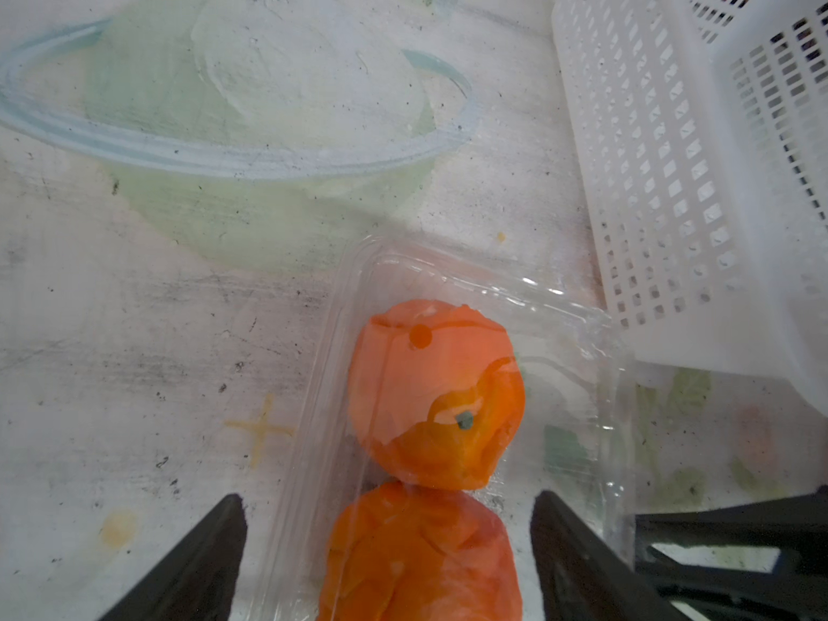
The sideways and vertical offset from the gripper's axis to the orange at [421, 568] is 0.4in to the right and 1.6in down.
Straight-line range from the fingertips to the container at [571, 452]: 6.1in.
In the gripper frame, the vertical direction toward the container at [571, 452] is down.
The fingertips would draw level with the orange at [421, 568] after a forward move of 0.4in.
